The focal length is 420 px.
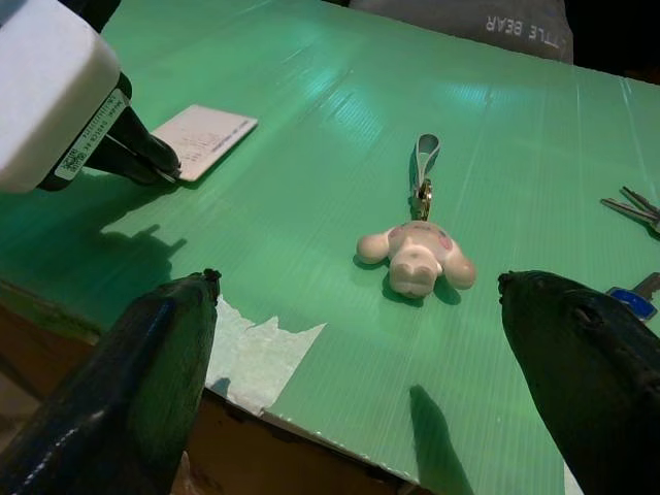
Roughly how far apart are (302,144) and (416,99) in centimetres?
12.4

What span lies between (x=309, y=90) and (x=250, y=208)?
151mm

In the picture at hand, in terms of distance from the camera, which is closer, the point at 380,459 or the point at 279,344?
the point at 380,459

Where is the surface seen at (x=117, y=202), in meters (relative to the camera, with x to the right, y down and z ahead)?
(-0.111, -0.021, 0.219)

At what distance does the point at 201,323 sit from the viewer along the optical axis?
89 millimetres

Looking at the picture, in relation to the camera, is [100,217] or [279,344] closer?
[279,344]

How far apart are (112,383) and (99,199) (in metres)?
0.189

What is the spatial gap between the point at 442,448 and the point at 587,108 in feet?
1.133

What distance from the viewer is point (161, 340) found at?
68mm

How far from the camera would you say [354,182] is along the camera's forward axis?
25.5cm

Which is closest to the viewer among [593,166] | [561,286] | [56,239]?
[561,286]

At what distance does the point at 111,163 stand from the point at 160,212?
4.0cm

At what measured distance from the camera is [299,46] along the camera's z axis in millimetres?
396

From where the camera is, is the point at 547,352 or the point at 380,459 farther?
the point at 380,459

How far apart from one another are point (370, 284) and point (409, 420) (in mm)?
64

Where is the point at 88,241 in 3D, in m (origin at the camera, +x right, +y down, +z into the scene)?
(-0.114, -0.001, 0.199)

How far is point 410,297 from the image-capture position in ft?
0.630

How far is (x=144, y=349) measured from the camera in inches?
2.54

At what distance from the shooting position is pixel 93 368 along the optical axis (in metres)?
0.061

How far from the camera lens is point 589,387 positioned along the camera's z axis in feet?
0.228

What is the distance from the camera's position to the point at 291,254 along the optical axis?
0.207 meters

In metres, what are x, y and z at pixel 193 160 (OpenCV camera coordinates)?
(-0.079, -0.048, 0.245)

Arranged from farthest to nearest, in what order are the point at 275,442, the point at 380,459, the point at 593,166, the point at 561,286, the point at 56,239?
the point at 593,166
the point at 56,239
the point at 275,442
the point at 380,459
the point at 561,286
